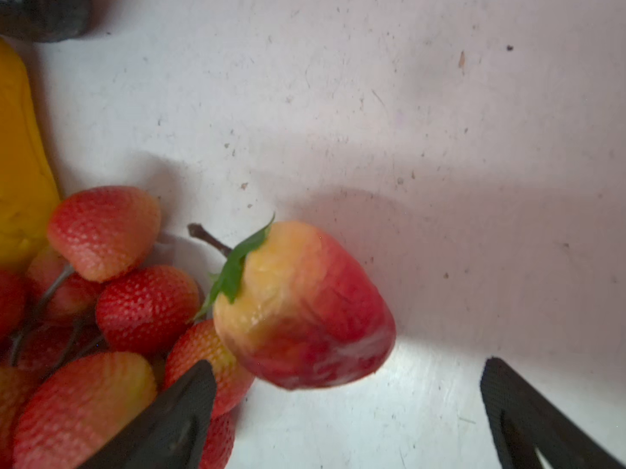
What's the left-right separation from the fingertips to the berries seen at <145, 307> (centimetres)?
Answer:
Left by 8.2 centimetres
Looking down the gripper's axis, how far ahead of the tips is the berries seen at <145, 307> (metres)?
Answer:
0.029 metres
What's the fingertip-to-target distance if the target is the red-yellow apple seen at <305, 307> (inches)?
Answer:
0.9 inches
